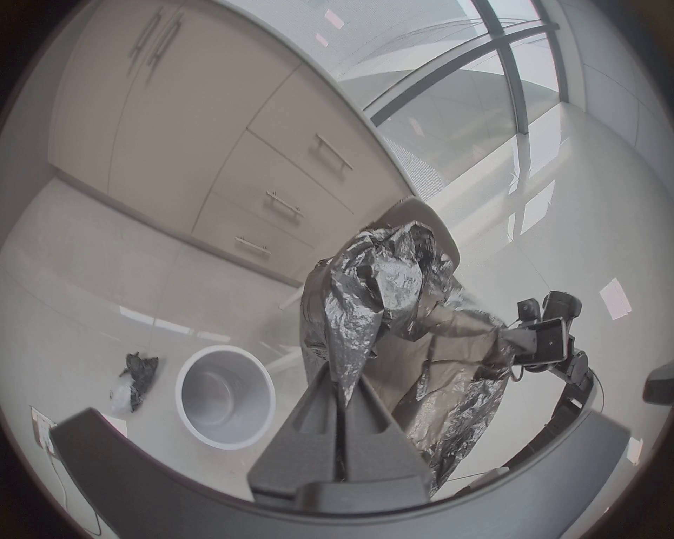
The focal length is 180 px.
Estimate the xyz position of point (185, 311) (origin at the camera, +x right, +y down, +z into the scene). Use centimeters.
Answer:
(-53.8, 14.5, 52.2)

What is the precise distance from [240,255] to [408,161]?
1115 mm

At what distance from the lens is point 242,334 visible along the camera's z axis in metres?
0.655

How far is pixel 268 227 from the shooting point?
63.6 centimetres

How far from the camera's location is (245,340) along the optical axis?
0.648 metres

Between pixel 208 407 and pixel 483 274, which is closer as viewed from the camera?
pixel 208 407

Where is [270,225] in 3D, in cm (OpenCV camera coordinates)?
(-23.9, -16.2, 63.0)

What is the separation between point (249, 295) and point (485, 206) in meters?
1.556

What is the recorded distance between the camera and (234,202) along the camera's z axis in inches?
20.62

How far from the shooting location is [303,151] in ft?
1.480

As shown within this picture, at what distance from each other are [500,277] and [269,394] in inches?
50.08

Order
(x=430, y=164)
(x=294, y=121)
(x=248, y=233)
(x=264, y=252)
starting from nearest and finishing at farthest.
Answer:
1. (x=294, y=121)
2. (x=248, y=233)
3. (x=264, y=252)
4. (x=430, y=164)

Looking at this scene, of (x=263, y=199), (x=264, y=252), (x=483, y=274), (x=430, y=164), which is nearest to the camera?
(x=263, y=199)

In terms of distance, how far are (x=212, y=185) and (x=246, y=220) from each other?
0.542 feet

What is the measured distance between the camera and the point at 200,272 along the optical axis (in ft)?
2.110

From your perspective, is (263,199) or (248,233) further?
(248,233)

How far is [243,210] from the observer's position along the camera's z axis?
1.822 feet

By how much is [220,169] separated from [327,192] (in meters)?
0.340

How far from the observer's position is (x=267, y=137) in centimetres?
40.0

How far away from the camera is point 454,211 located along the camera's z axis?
45.70 inches

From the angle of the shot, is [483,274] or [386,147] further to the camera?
[483,274]

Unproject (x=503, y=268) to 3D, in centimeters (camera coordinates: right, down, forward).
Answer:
(99.8, -1.0, 84.6)

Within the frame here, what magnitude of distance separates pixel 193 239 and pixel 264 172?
0.457 meters
